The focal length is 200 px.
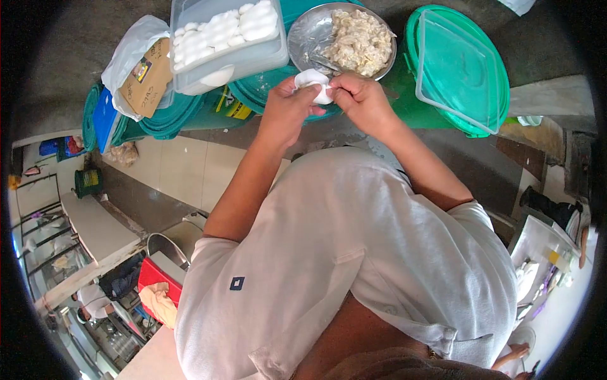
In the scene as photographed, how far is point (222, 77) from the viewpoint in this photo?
356 mm

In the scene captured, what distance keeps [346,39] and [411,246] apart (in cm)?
41.6

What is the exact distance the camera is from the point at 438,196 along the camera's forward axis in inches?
11.07

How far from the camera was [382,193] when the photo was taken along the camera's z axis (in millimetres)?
236

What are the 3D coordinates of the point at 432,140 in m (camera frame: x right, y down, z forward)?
(0.893, -0.302, 1.151)

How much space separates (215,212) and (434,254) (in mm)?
333

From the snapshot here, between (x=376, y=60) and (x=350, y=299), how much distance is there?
0.44 metres

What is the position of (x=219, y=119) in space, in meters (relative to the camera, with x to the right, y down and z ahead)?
(-0.353, -0.261, 0.705)

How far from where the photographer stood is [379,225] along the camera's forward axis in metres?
0.20

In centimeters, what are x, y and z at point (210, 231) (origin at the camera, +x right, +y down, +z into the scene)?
(-17.3, 8.7, 31.1)

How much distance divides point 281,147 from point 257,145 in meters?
0.04

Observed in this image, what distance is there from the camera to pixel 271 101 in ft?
0.88

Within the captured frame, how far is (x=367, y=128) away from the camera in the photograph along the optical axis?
0.888 ft

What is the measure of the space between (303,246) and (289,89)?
0.23 m

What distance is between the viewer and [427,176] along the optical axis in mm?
274

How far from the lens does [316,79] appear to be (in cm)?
28.5

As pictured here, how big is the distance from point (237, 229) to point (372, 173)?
22.7 cm

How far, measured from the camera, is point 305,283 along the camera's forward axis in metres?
0.16
